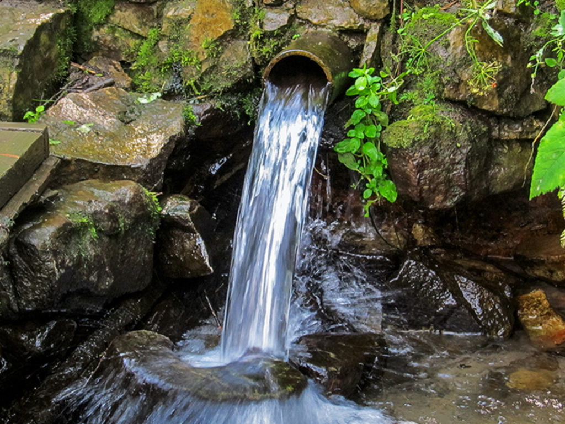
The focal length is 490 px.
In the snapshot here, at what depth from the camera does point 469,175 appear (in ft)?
12.9

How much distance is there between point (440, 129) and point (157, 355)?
2709 mm

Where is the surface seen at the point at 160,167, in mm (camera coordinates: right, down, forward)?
(-1024, -370, 4090)

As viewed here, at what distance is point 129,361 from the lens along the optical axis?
3.08 meters

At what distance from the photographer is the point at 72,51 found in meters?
5.07

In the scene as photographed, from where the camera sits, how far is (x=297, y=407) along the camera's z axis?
9.86ft

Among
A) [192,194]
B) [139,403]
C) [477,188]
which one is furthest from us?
[192,194]

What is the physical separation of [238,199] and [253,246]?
116 cm

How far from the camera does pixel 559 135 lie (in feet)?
6.19

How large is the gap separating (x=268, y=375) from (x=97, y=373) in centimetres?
112

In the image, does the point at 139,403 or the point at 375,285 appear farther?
the point at 375,285

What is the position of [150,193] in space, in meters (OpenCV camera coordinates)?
(-1.07, -0.15, 3.96)

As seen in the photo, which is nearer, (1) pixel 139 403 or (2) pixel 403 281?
(1) pixel 139 403

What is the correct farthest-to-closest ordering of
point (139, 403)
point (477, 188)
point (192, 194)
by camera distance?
point (192, 194)
point (477, 188)
point (139, 403)

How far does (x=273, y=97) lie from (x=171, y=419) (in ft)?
9.13

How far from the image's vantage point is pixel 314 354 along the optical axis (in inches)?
139

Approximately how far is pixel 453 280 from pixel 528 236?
43.0 inches

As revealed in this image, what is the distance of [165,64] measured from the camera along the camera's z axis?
488cm

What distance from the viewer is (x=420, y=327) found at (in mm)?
4270

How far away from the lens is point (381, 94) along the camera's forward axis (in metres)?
4.01

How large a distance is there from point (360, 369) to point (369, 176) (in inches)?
66.7

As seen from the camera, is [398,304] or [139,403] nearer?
[139,403]

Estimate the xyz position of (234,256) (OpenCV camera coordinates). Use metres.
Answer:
(-0.41, 0.38, 4.17)
